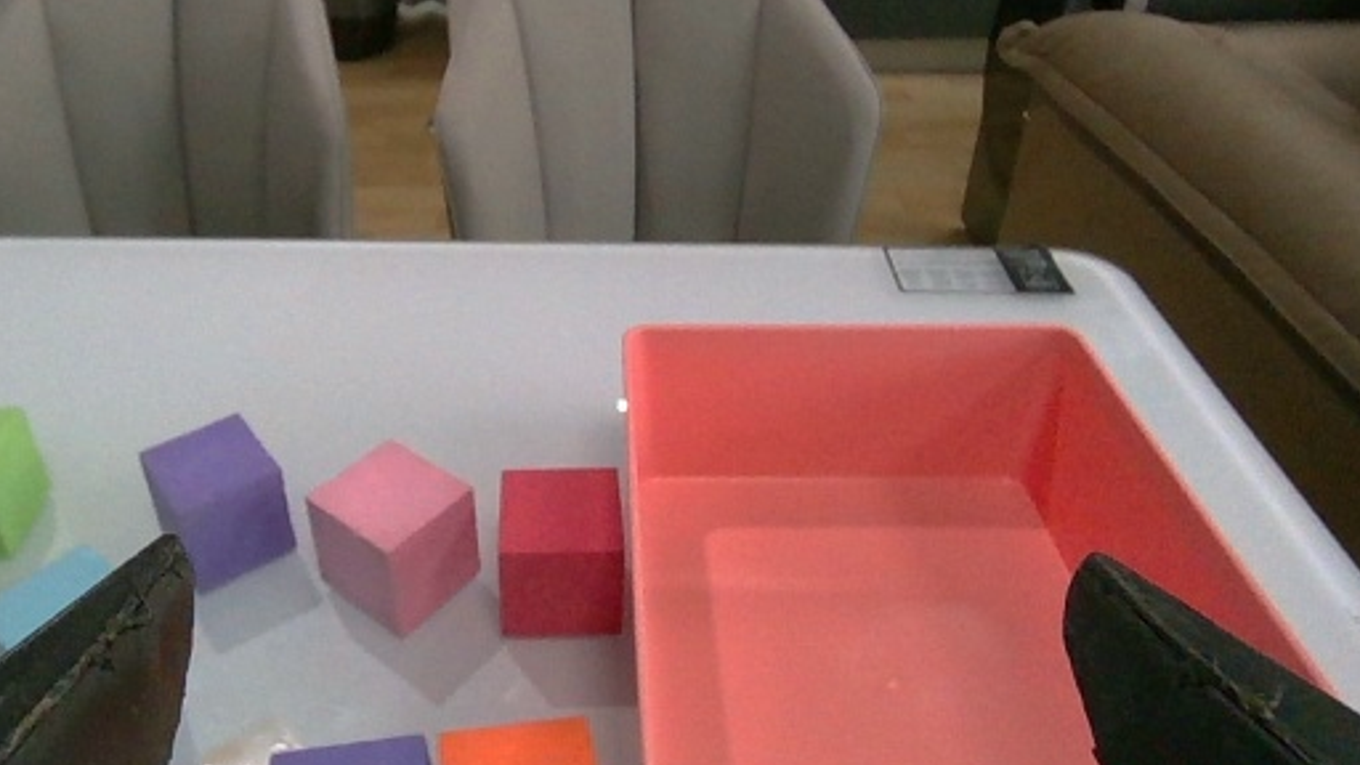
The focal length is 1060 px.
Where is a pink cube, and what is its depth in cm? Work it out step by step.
Position in the image: (397, 519)
Edges: (333, 586), (458, 478)
Apparent span = √((458 - 333)² + (586 - 478)²) = 165 px
Physical span ≈ 8.9 cm
Depth = focal length × physical span / apparent span = 1060 × 8.9 / 165 = 57.2 cm
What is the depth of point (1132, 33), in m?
1.446
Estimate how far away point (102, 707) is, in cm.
8.1
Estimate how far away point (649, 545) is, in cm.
57.8
